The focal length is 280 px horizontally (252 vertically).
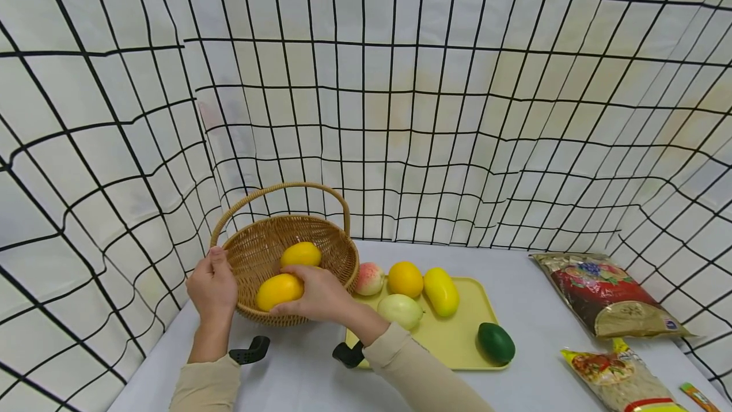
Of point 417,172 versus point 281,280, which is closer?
point 281,280

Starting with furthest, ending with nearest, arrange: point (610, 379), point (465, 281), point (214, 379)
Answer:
point (465, 281) > point (610, 379) > point (214, 379)

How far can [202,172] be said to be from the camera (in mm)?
561

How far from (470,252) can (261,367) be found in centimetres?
55.9

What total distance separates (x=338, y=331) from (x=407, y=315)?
0.139 m

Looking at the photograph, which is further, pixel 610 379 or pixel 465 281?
pixel 465 281

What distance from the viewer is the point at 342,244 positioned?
627 mm

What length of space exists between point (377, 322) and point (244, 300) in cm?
30.4

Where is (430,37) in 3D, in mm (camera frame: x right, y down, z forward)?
(116, -335, 497)

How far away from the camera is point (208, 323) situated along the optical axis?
41.2cm

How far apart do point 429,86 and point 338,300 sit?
0.462m

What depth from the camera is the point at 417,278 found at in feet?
1.963

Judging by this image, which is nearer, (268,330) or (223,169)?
(268,330)

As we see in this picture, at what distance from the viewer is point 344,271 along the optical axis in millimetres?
629

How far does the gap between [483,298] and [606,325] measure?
0.235m

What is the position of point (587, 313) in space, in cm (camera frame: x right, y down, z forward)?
(46.4, 25.0, 56.8)

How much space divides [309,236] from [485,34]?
0.577 meters

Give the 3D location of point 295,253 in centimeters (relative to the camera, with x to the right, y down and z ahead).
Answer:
(-15.1, 11.5, 61.1)

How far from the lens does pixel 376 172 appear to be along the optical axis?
667 mm

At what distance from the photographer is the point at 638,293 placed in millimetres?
588

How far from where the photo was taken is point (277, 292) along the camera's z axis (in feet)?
1.512

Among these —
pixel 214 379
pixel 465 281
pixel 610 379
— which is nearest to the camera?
pixel 214 379

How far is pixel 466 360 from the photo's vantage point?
0.500m
